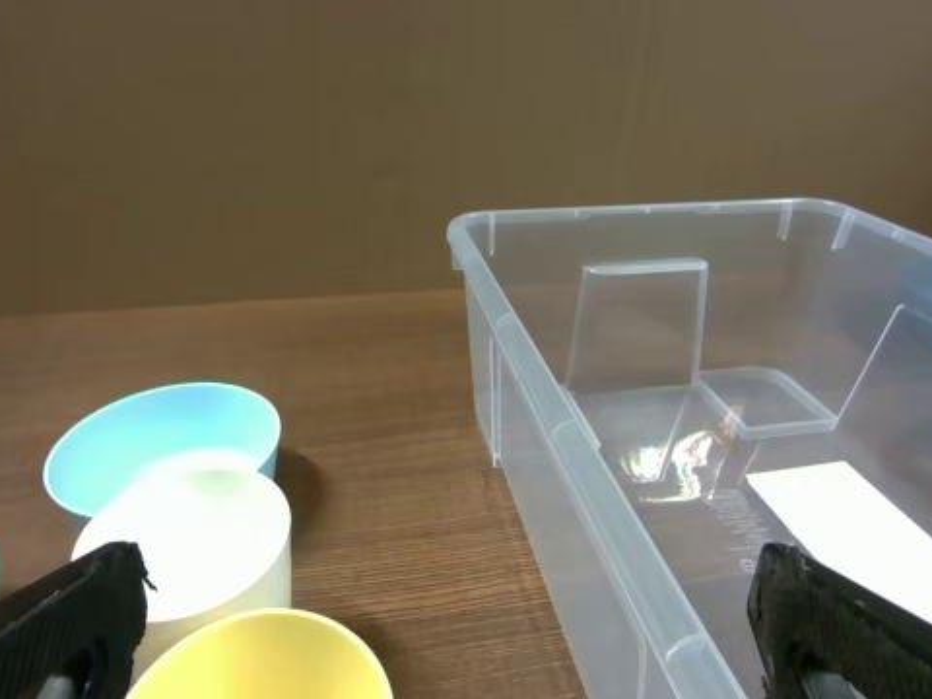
If the frame stays fixed, which way must the picture move to put the container at (x=725, y=342) in the centre, left or right? Answer in JSON. Answer: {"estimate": "left"}
Suppose the left side of the image were blacked out. Would the part of the container at (x=725, y=342) be hidden? Answer in JSON. Answer: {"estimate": "no"}
To approach the yellow cup, should a gripper at the image's centre head left or right in the picture? Answer in JSON. Answer: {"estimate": "left"}
If the camera were rotated 180 degrees about its viewing axis, would the yellow cup appear to the left of the gripper? Answer in JSON. Answer: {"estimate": "no"}
